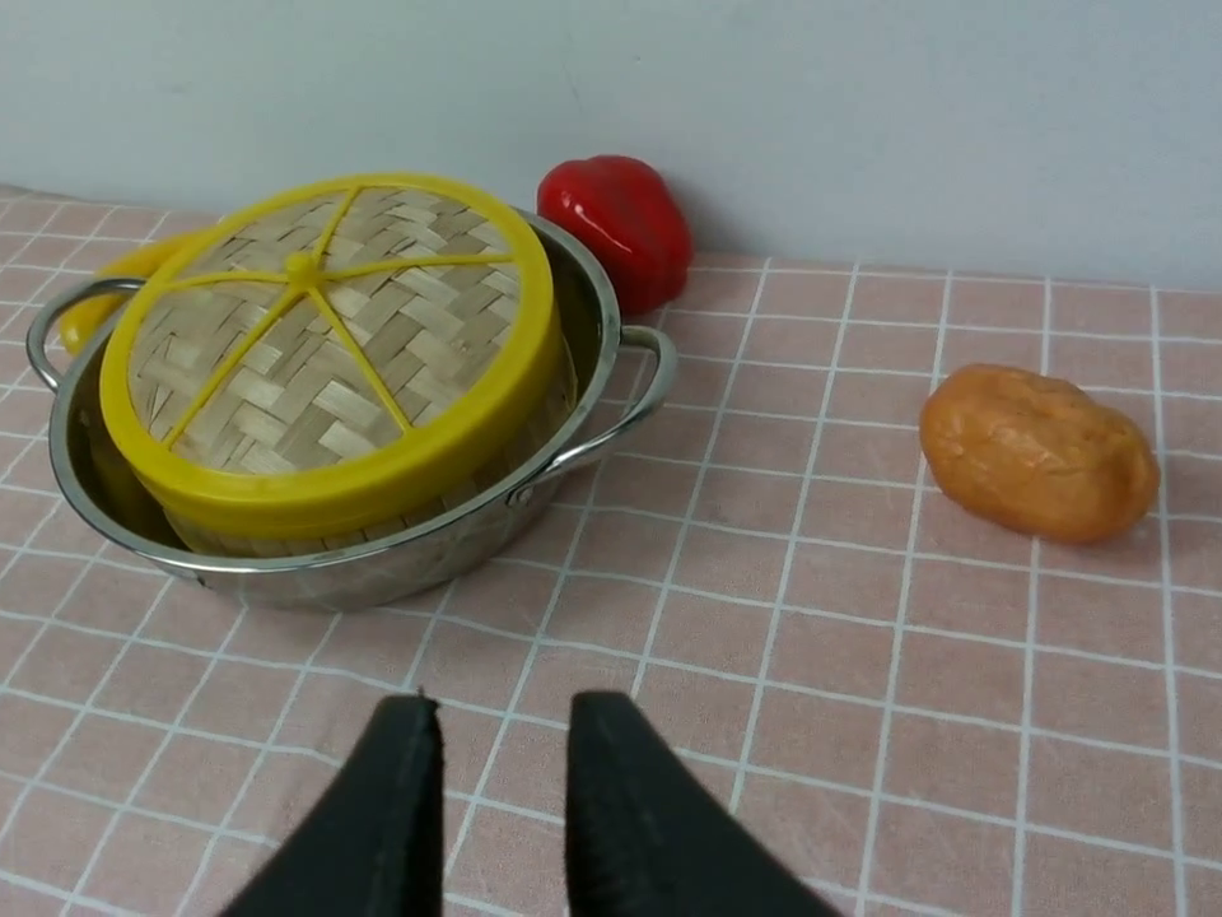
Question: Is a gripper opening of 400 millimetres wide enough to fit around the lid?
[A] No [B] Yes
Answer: [B] Yes

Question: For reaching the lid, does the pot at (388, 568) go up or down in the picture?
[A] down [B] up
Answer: [B] up

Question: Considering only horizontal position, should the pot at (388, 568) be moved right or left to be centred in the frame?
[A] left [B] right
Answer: [B] right

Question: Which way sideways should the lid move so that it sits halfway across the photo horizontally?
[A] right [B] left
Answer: [A] right

